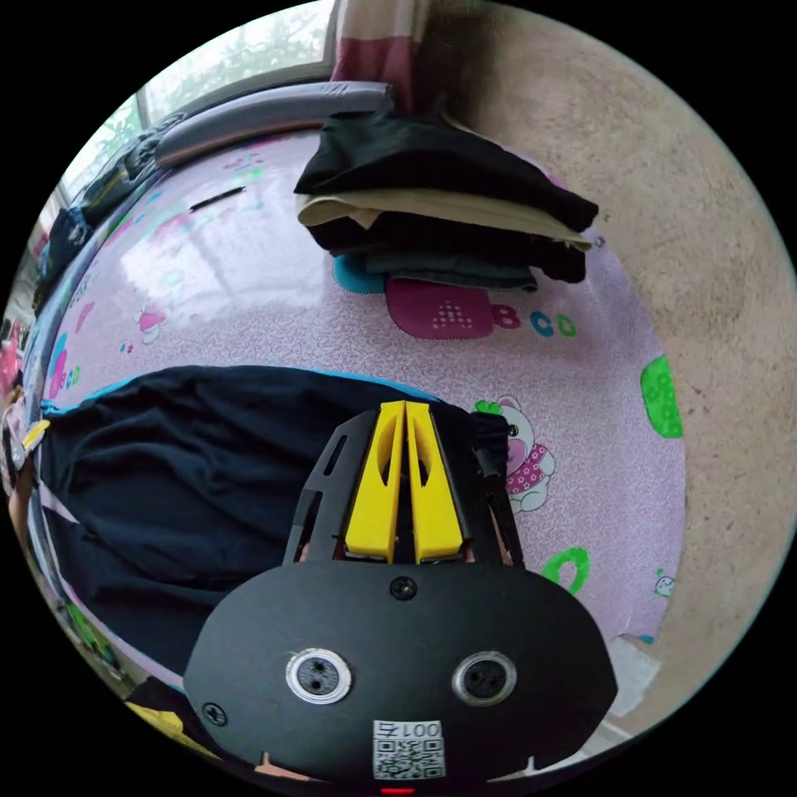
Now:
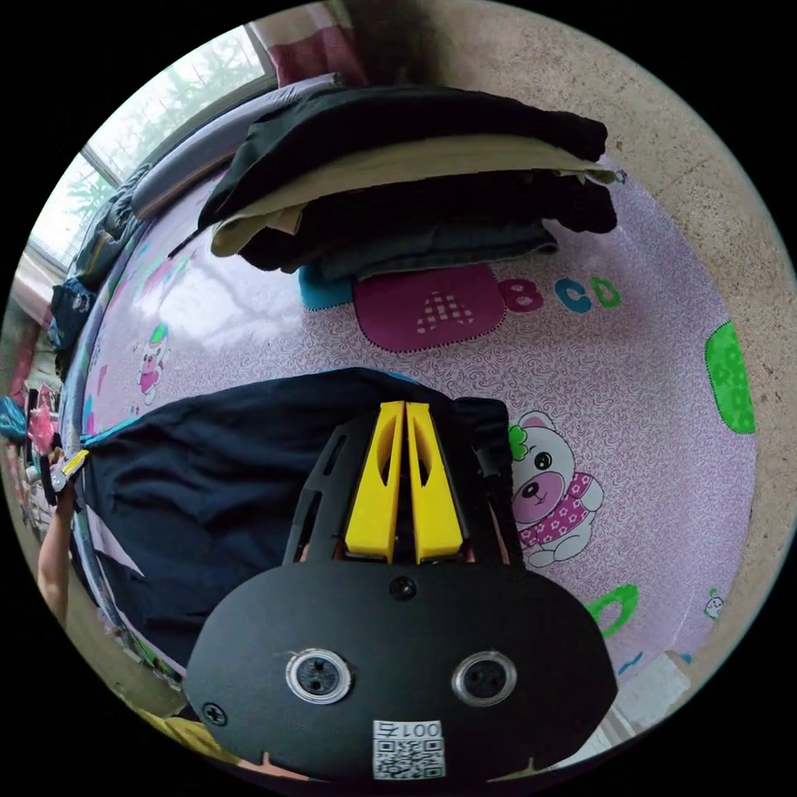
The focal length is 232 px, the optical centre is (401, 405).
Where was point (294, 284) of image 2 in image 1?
[335, 266]
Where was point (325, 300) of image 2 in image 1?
[361, 286]
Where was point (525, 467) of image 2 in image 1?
hidden
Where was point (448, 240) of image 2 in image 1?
[462, 265]
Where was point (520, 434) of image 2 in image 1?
[497, 409]
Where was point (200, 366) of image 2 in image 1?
[223, 315]
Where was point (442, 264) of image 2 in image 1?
[455, 282]
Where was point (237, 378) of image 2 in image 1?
[268, 332]
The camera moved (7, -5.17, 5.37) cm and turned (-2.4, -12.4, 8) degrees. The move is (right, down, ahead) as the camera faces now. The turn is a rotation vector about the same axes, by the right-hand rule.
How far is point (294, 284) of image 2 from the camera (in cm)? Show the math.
Same point in image 1: (335, 266)
Lens distortion: too large to triangulate
Depth by eye: about 24.8 cm
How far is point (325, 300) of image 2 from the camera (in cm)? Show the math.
Same point in image 1: (361, 286)
Lens distortion: too large to triangulate
Depth by eye: about 23.5 cm
